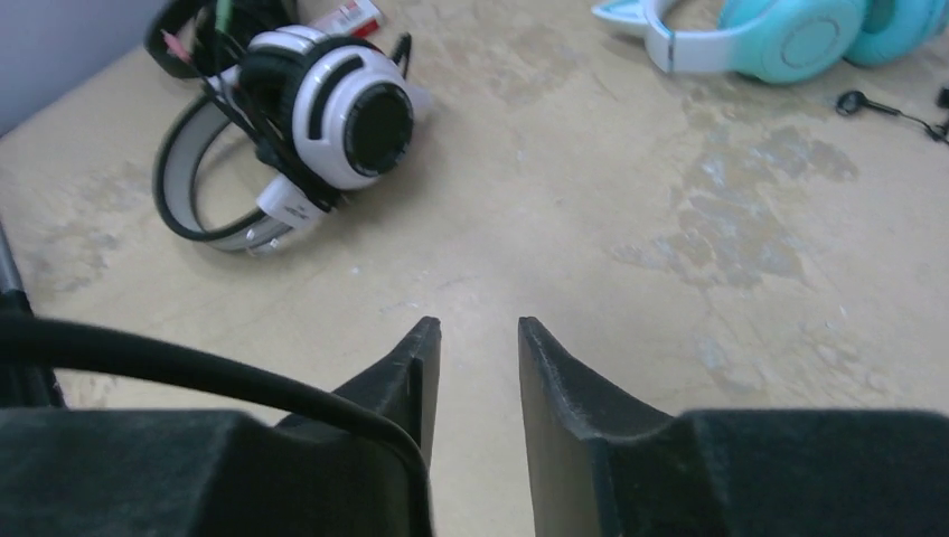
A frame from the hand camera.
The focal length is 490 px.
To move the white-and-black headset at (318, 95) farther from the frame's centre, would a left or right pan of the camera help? right
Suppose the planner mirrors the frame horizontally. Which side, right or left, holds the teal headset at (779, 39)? left
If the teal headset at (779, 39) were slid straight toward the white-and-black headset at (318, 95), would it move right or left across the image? left
